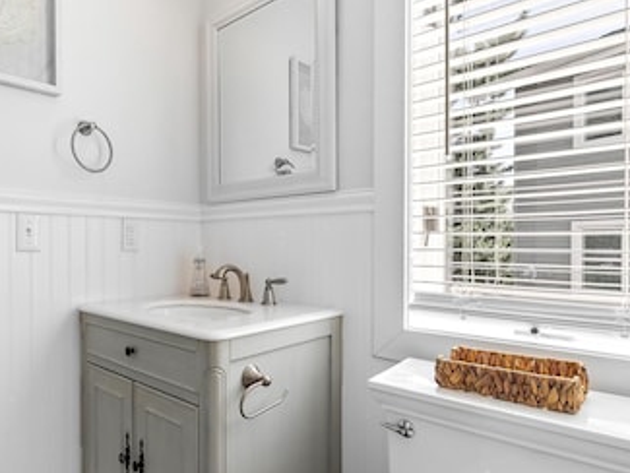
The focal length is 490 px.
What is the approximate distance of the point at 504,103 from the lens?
133cm

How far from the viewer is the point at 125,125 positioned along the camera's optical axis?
1.69 meters

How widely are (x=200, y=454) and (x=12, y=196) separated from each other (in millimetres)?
953

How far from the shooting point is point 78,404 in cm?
151

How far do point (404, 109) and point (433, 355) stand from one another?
683mm

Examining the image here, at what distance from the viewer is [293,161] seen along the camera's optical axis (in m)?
1.69

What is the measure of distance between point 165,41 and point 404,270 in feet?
4.17

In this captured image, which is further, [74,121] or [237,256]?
[237,256]

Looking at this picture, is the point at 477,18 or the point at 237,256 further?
the point at 237,256

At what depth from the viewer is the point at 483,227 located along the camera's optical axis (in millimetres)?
1366

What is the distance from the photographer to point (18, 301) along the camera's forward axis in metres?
1.36

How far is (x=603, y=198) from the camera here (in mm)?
1216

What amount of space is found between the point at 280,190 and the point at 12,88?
916 mm

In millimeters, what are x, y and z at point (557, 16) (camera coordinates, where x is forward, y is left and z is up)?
(1269, -535, 503)

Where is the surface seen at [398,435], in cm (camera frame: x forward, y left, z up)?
(115, -18, -46)

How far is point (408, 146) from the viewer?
1446 mm

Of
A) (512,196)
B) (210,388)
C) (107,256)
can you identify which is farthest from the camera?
(107,256)

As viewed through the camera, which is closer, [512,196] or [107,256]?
[512,196]

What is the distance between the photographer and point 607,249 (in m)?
1.21

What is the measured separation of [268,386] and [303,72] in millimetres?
1030

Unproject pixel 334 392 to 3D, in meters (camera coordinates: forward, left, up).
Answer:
(1.51, -0.04, -0.48)

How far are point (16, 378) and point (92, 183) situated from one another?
0.69 m

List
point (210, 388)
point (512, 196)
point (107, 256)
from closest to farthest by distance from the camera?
point (210, 388) → point (512, 196) → point (107, 256)
